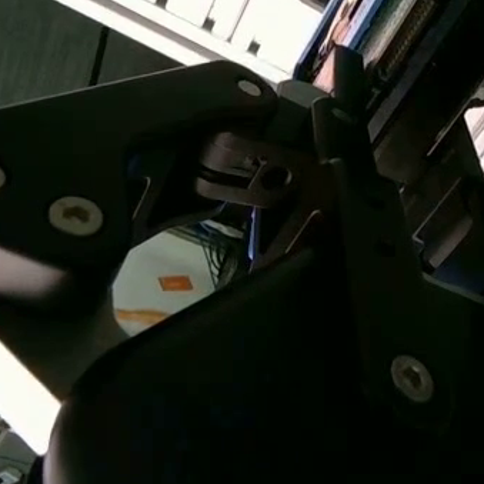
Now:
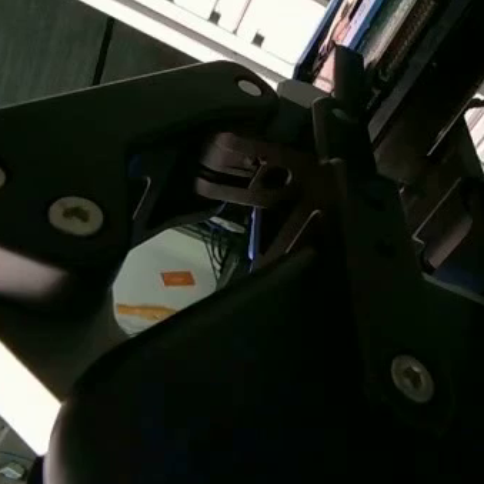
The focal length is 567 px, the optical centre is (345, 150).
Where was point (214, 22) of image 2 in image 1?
[208, 29]
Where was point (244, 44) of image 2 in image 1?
[239, 53]
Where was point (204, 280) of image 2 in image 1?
[202, 285]
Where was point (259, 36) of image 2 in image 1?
[254, 44]
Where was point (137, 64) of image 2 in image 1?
[134, 66]
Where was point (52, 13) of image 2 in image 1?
[47, 15]
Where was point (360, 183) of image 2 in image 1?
on the gripper
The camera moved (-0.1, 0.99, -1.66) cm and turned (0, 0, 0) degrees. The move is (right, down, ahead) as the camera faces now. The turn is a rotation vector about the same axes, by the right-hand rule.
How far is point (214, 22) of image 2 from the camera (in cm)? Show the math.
Same point in image 1: (208, 29)
Lens distortion: small
With the camera's turn undone = (208, 29) rotated by (0, 0, 0) degrees = (208, 29)
Disparity in y = 29 - 22 = 7 px, too small to triangulate
Estimated depth: about 47.0 cm
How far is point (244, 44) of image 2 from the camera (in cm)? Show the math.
Same point in image 1: (239, 53)
Lens distortion: small
With the camera's turn undone = (239, 53) rotated by (0, 0, 0) degrees = (239, 53)
Disparity in y = 53 - 44 = 9 px, too small to triangulate
Estimated depth: about 47.6 cm
